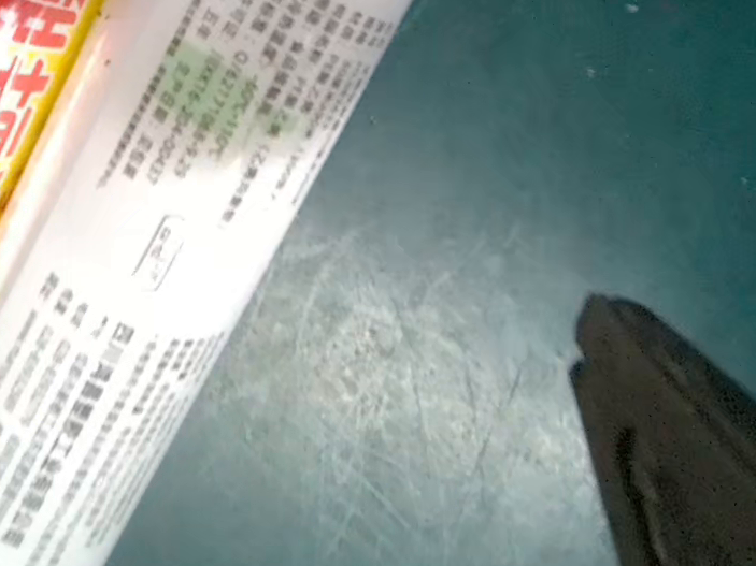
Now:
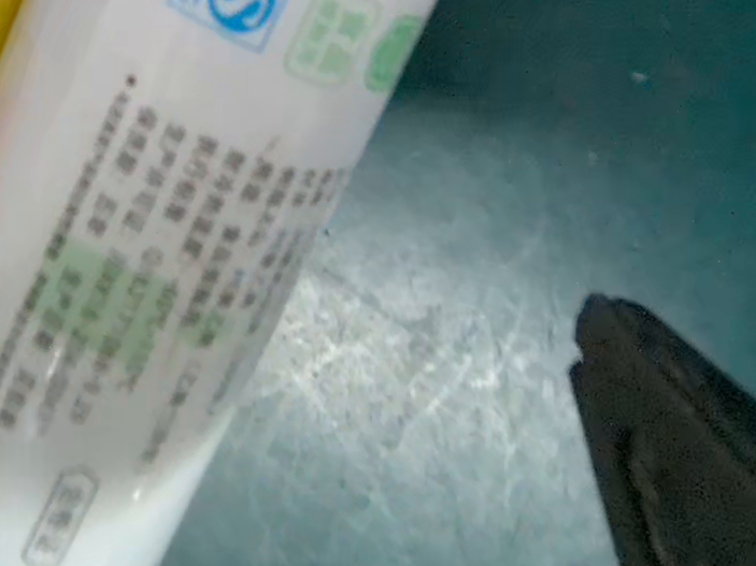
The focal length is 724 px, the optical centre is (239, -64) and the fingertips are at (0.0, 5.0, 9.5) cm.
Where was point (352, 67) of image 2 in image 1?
out of view
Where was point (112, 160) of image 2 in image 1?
out of view
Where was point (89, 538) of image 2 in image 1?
[181, 270]
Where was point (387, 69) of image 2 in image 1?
out of view
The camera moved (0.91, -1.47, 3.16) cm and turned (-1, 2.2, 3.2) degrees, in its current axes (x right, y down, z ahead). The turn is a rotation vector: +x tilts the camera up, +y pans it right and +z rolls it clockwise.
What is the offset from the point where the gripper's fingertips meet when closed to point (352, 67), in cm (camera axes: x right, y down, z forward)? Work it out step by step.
Match in image 1: out of view, so can't triangulate
Depth by eye ≈ 7.8 cm
Right of the camera = (x - centre x) · depth / focal length = (352 - 239) · 7.8 / 724 = 1.2 cm
Down from the camera = (y - centre y) · depth / focal length = (67 - (-64)) · 7.8 / 724 = 1.4 cm
From the fingertips = (right, down, depth) - fingertips = (1.2, 1.4, 7.8) - (0.0, 5.0, 9.5) = (1.2, -3.6, -1.7) cm
Would closing now pinch that exact spot? no
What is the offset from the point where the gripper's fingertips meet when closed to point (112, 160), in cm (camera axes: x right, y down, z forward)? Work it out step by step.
Match in image 1: out of view, so can't triangulate
Depth by eye ≈ 7.6 cm
Right of the camera = (x - centre x) · depth / focal length = (112 - 239) · 7.6 / 724 = -1.3 cm
Down from the camera = (y - centre y) · depth / focal length = (160 - (-64)) · 7.6 / 724 = 2.4 cm
From the fingertips = (right, down, depth) - fingertips = (-1.3, 2.4, 7.6) - (0.0, 5.0, 9.5) = (-1.3, -2.6, -1.9) cm
Would closing now pinch that exact spot? no
